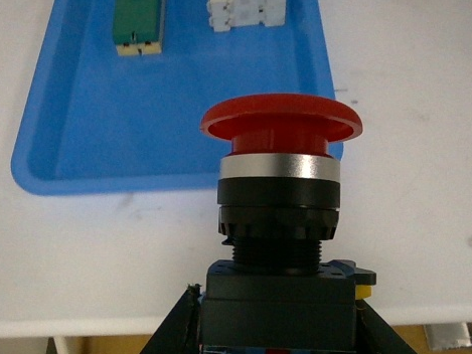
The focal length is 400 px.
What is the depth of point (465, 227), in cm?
30.8
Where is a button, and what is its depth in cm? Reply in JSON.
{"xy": [280, 174], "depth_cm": 8.0}
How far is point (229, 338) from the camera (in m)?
0.079
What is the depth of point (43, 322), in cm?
29.7
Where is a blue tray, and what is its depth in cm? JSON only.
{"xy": [109, 129], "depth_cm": 36.8}
